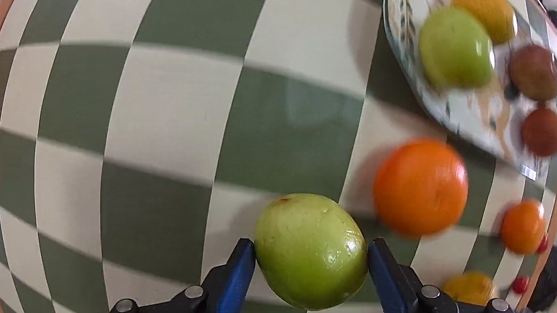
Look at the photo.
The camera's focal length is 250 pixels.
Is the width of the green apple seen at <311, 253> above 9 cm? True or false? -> false
